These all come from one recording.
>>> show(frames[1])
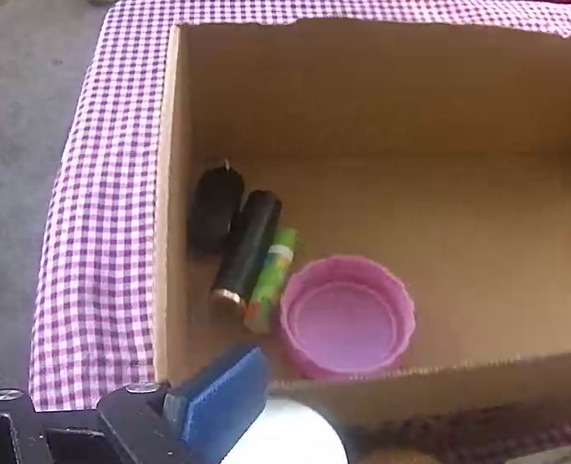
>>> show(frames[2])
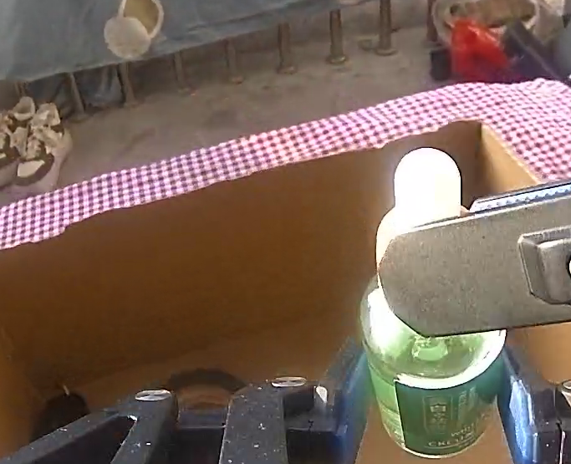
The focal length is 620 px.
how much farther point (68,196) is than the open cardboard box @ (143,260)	199 mm.
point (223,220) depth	321 mm.
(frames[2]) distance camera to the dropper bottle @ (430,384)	112 mm.
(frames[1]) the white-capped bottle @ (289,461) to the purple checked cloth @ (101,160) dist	273 mm.
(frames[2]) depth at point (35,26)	1365 mm.
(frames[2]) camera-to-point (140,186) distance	518 mm.
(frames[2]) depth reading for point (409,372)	114 mm.
